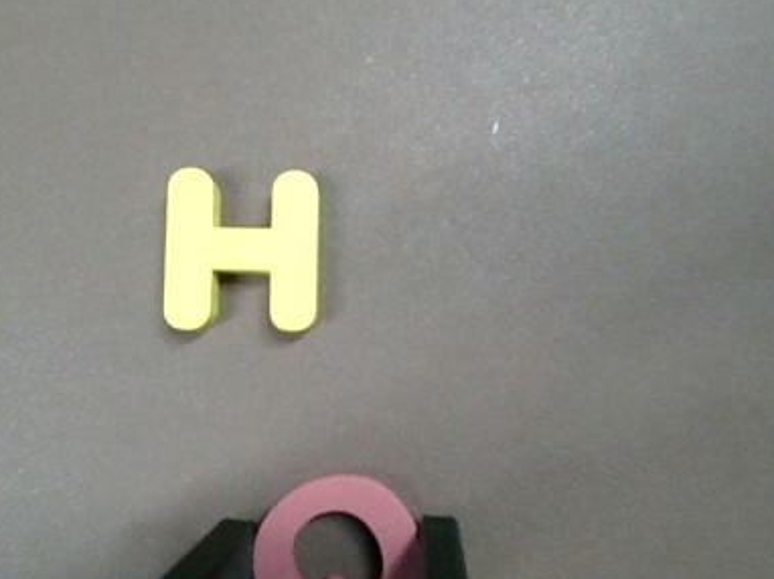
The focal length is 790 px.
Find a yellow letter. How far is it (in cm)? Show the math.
Location: (205, 247)
Opposite edges: (167, 249), (317, 252)
Size in pixels = sqrt((317 - 167)^2 + (252 - 249)^2) = 150 px
Physical size ≈ 2.9 cm
Depth = focal length * physical size / size in pixels = 790 * 2.9 / 150 = 15.3 cm
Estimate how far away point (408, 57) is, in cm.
16.6
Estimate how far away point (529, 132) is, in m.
0.17
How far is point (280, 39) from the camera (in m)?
0.16
